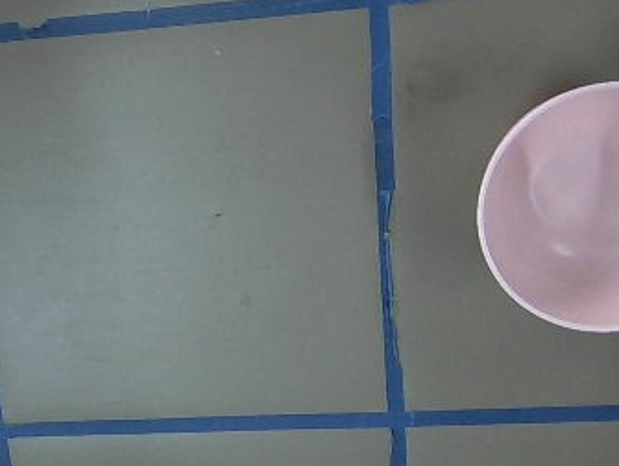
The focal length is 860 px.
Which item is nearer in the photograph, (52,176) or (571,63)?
(571,63)

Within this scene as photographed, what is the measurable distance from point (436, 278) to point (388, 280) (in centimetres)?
2.6

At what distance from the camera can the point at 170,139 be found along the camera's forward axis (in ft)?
1.504

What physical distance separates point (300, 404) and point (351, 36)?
21.1 cm

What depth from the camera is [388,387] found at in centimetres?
49.6

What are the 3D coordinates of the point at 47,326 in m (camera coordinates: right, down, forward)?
(-0.154, 0.055, 0.496)

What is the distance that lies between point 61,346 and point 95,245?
0.224 ft

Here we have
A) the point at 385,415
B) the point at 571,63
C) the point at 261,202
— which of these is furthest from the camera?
the point at 385,415

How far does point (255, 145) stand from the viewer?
457 mm

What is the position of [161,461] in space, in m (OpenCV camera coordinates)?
(-0.090, 0.139, 0.518)

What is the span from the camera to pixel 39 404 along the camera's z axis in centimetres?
51.2

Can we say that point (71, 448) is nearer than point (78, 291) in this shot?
No

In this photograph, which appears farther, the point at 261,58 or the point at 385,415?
the point at 385,415

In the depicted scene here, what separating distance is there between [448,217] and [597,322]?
9.3cm

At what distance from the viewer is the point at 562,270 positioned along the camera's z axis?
45.0cm

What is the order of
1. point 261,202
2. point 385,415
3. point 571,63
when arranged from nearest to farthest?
point 571,63 < point 261,202 < point 385,415

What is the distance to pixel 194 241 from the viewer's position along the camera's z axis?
47.5 cm

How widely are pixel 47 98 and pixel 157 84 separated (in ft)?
0.203

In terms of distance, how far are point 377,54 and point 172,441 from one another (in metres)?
0.257

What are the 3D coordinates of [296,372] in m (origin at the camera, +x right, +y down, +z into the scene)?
(-0.008, 0.080, 0.496)

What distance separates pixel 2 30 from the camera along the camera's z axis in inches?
17.55

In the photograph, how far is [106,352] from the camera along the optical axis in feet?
1.636

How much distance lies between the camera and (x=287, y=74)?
0.446m
